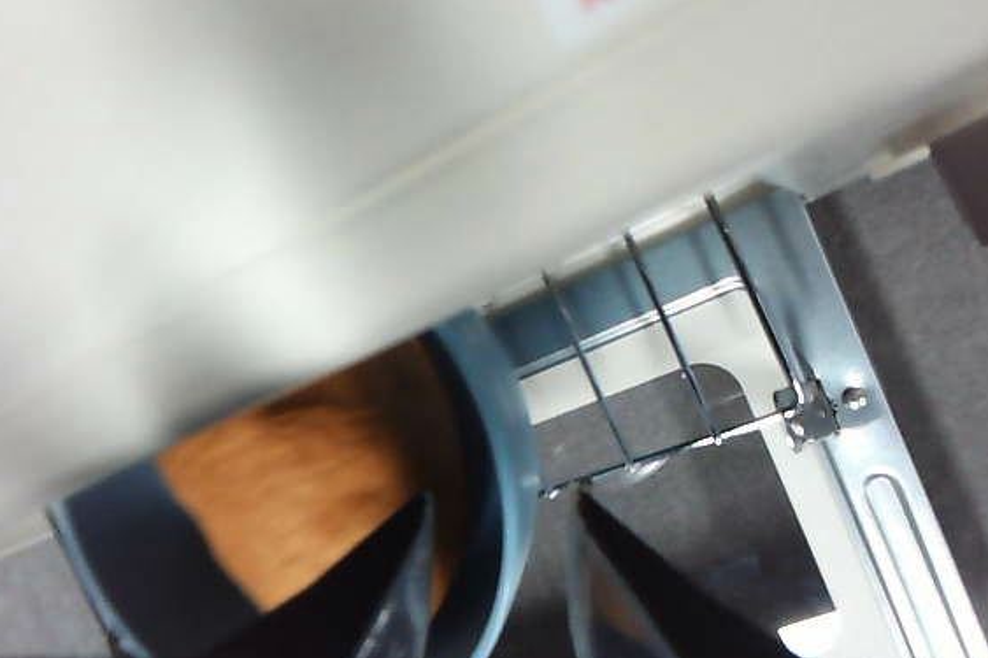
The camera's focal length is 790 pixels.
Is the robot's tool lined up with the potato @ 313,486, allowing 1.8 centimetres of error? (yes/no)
no
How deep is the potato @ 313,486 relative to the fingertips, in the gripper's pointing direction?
Estimated 1.0 inches.
